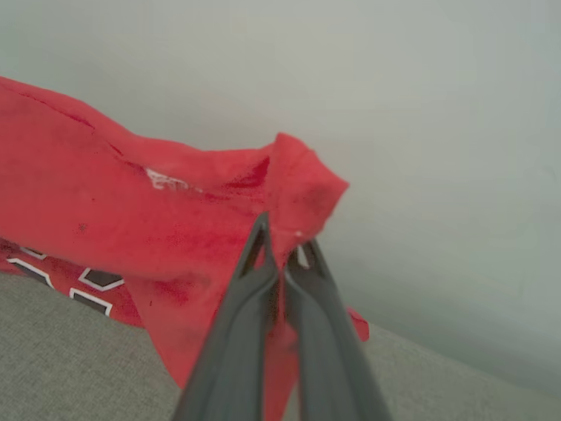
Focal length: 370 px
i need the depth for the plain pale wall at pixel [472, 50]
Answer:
21.9 cm
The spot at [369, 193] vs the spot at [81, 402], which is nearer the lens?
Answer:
The spot at [81, 402]
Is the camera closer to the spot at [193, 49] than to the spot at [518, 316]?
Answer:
Yes
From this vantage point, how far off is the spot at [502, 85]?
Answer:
22.5 cm
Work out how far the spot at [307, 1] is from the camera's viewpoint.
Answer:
23.5 cm
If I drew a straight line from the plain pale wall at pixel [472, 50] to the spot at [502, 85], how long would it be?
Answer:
3.1 cm
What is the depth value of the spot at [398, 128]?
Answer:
26.8 cm
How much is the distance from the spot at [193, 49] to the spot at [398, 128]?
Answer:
17.4 cm
